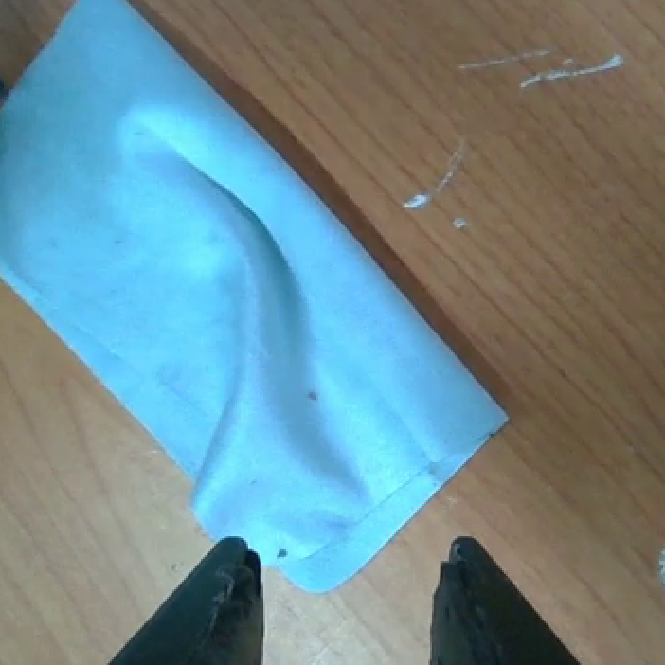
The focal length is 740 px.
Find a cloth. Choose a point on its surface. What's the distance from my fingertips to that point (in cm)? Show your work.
Where the fingertips would meet: at (348, 565), depth ≈ 9.6 cm
Cloth: at (133, 207), depth ≈ 17.1 cm
Forward = object depth − fingertip depth = 17.1 − 9.6 = 7.5 cm
Right of the fingertips ≈ -4.8 cm
Down from the fingertips ≈ -5.7 cm
Total distance = √(forward² + right² + down²) = √(7.5² + (-4.8)² + (-5.7)²) = 10.6 cm
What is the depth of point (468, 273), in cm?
15.6
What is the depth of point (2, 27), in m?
0.181
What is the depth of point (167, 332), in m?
0.169
